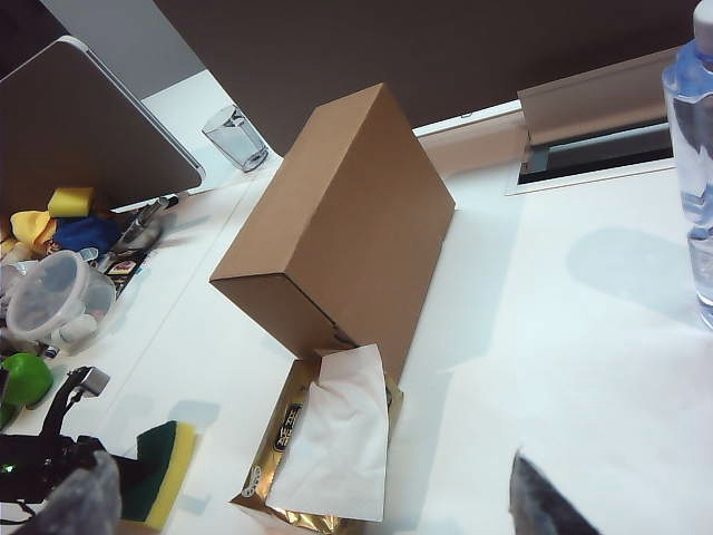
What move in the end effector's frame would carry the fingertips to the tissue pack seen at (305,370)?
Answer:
49 mm to the left, 239 mm down, 279 mm forward
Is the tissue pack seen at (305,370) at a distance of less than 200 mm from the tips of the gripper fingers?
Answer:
nope
